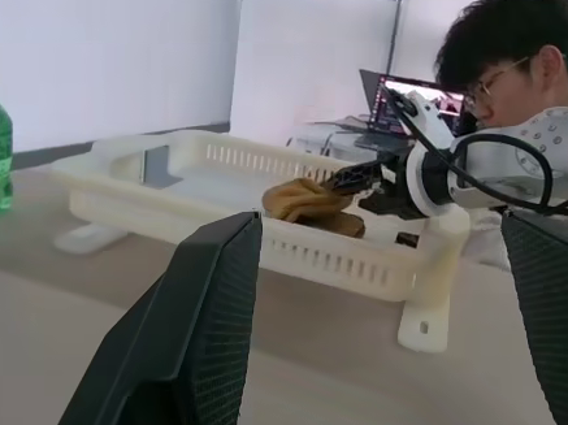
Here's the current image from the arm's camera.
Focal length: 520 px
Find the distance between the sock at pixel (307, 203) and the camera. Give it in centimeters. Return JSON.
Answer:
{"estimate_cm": 47}
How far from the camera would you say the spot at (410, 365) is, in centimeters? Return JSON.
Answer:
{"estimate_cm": 41}
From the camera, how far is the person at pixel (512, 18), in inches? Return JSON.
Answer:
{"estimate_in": 32}
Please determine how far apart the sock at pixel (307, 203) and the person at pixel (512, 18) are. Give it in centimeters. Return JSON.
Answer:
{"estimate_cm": 58}
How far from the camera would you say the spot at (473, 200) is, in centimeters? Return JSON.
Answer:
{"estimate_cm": 41}
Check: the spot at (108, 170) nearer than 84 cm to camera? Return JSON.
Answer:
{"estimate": true}
